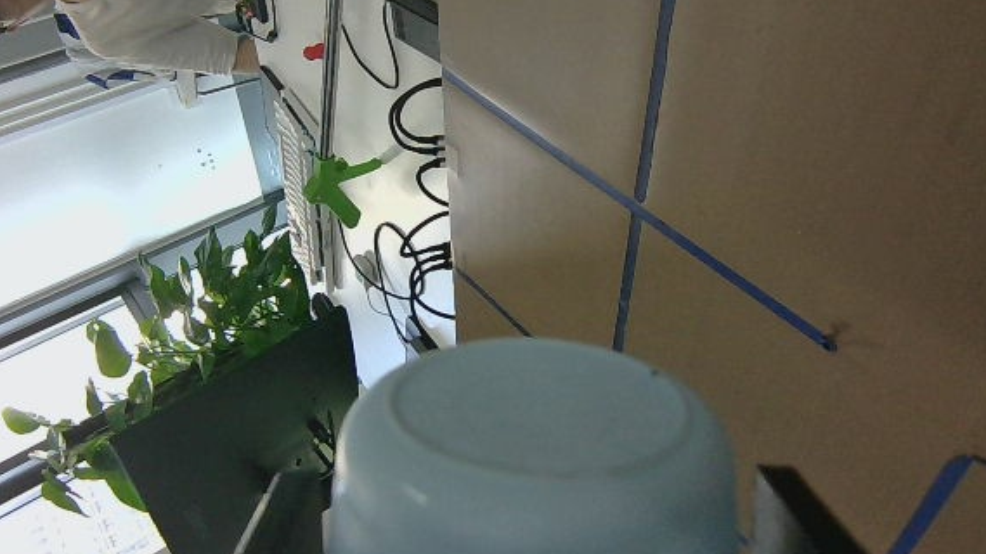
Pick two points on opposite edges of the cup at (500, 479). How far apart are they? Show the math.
Real size ≈ 5.8 cm
Opposite edges: (335, 479), (735, 479)
Apparent size = 735 − 335 = 400 px
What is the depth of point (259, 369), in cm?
100.7
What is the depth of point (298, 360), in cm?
105.0
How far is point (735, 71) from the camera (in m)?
0.446
